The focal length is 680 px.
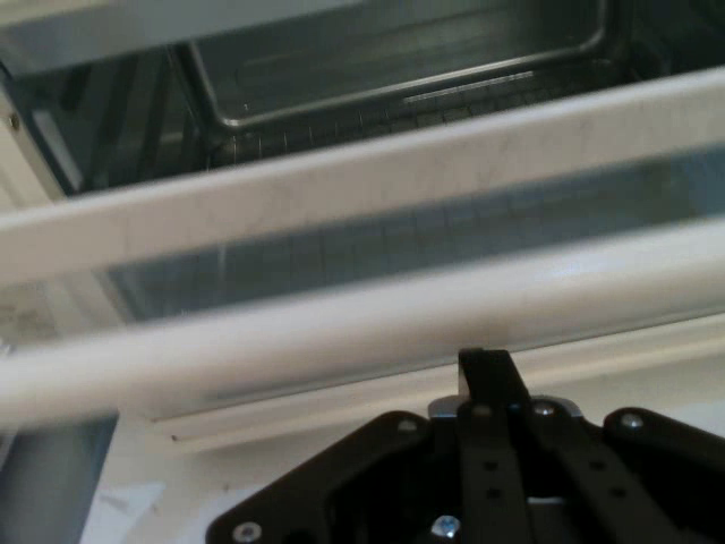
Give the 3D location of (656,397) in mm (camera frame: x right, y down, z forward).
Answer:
(181, 78, 428)

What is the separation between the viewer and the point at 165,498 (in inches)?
17.32

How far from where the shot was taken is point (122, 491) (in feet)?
1.470

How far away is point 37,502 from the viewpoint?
0.452 m

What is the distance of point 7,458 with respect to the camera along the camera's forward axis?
0.478 meters

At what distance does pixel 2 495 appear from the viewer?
45.7cm

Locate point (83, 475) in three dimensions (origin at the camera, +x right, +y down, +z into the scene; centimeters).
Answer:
(-18.7, 13.7, 46.2)

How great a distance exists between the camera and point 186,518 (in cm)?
42.7

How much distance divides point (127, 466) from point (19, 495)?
0.237 ft

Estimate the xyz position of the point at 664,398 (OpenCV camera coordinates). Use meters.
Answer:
(0.185, 0.078, 0.426)

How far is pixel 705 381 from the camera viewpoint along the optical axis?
429 millimetres

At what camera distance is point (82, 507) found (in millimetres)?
445

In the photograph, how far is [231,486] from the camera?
437 millimetres
